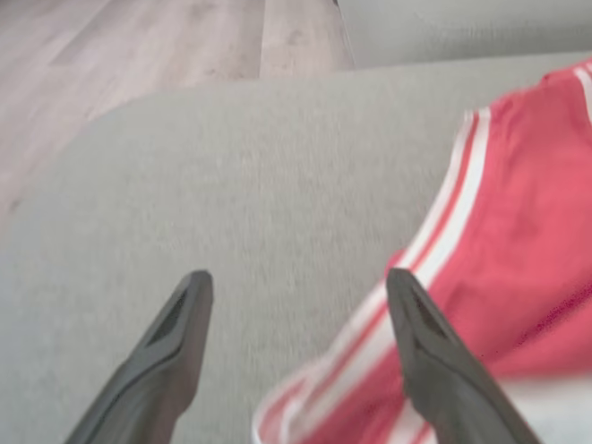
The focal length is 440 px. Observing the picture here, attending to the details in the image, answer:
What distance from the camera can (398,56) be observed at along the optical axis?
2.125 ft

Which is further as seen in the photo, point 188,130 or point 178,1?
point 178,1

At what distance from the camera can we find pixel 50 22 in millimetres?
1874

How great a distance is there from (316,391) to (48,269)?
0.181 meters

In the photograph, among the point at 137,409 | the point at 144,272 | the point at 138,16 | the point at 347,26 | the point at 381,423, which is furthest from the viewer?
the point at 138,16

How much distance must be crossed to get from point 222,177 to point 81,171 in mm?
114

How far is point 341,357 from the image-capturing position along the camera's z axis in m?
0.150

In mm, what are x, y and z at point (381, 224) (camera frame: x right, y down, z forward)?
(46, 1, 235)

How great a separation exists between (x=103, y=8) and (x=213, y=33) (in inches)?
27.49

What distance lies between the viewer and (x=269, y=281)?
0.216 m

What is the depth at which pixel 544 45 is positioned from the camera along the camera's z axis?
56.8 cm

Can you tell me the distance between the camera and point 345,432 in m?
0.143

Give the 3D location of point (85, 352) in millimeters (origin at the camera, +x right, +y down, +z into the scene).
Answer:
(-99, 61, 201)

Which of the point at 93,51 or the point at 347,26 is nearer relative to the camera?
the point at 347,26

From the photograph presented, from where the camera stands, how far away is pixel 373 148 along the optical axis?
291mm

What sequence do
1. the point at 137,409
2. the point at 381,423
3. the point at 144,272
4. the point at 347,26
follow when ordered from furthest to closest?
the point at 347,26
the point at 144,272
the point at 381,423
the point at 137,409

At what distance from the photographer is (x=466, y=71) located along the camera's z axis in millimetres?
374

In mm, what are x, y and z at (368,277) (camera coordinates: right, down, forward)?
(35, 27, 210)

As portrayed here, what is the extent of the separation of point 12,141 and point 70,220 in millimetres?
1066

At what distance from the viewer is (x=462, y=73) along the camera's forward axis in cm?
36.8

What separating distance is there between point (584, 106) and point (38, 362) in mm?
297

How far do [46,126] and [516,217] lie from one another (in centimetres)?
129.2

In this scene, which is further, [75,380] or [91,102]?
[91,102]
